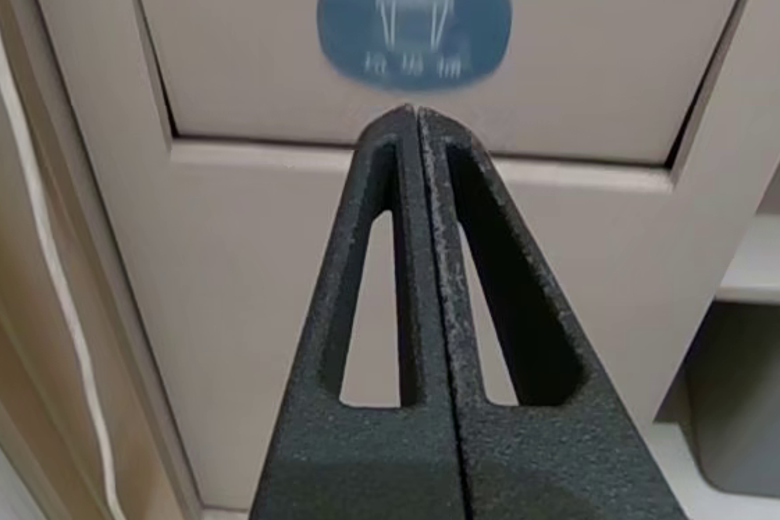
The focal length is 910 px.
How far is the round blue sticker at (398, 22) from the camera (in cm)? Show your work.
Actual size ≈ 10.0 cm
Endpoints: (317, 22), (509, 22)
Size in pixels = 509 − 317 = 192 px
Depth = focal length × actual size ÷ size in pixels = 910 × 10.0 ÷ 192 = 47.4 cm
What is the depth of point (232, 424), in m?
0.828
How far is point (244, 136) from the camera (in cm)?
56.6
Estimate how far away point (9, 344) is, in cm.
62.1
